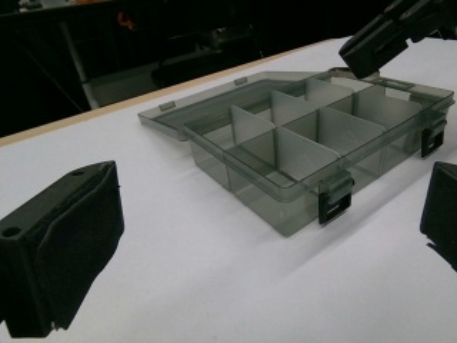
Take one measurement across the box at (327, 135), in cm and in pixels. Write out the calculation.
Actual size ≈ 21.6 cm
Endpoints: (210, 175), (452, 93)
Size in pixels = √((452 − 210)² + (175 − 93)²) = 256 px
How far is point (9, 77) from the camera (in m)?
1.424
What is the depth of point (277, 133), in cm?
23.8
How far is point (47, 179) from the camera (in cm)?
29.2
